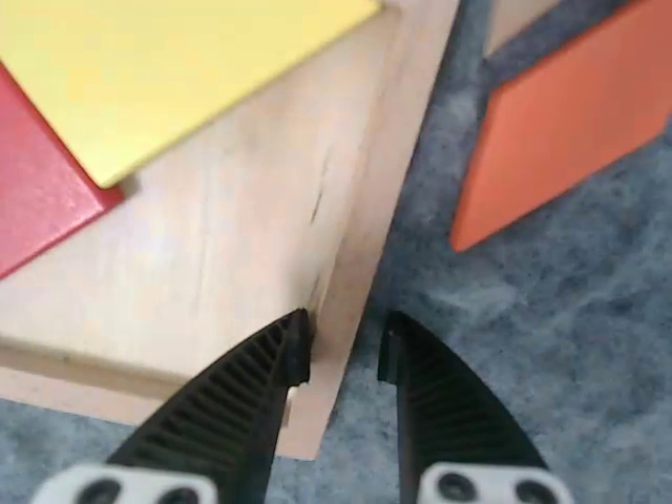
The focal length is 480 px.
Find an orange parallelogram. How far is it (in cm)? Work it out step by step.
Location: (568, 126)
Opposite edges: (528, 69), (591, 172)
Apparent size = √((591 − 528)² + (172 − 69)²) = 121 px
Real size ≈ 2.6 cm
Distance from the camera = focal length × real size / apparent size = 480 × 2.6 / 121 = 10.3 cm
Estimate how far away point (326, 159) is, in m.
0.108
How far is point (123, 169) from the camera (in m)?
0.104
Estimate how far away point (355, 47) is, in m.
0.100
